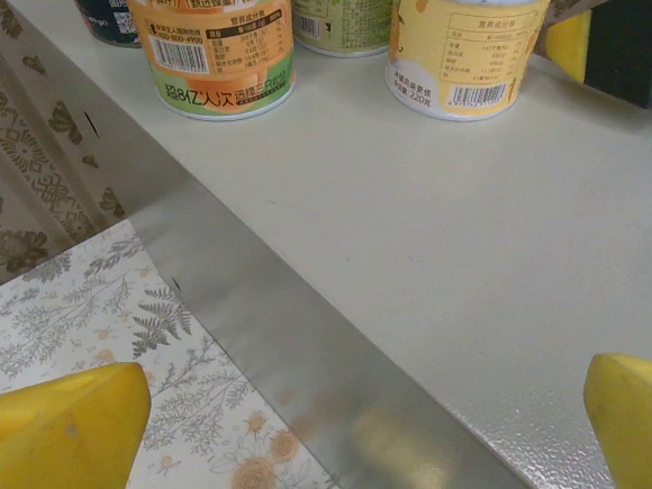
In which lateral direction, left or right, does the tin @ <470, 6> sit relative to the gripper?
right
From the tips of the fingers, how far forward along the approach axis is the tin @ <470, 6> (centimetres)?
13.1 cm
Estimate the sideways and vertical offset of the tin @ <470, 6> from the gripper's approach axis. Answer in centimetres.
right by 4.4 cm, then up by 7.3 cm
